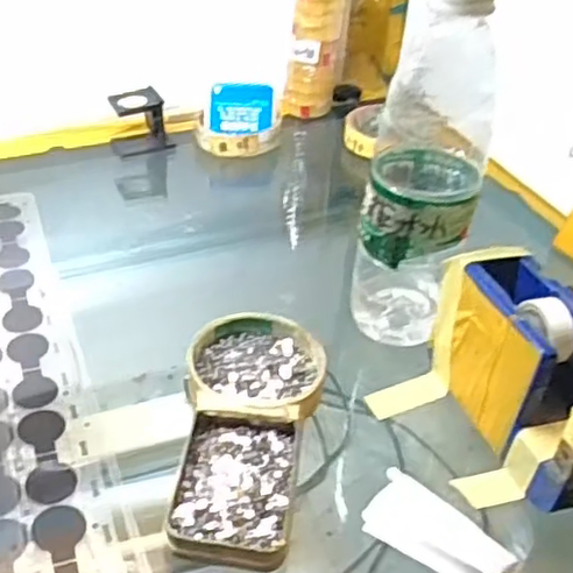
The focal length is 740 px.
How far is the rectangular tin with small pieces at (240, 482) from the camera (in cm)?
38.9
